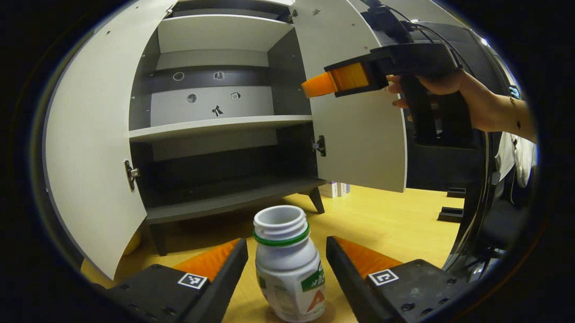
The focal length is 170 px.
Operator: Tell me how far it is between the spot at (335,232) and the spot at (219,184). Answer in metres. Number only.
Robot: 0.38
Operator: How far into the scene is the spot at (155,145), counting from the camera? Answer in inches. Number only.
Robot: 17
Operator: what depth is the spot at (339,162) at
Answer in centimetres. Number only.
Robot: 37
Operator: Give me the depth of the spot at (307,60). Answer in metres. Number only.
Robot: 0.40
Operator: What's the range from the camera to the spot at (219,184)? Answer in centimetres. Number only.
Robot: 50
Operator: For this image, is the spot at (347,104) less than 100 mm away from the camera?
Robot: No.
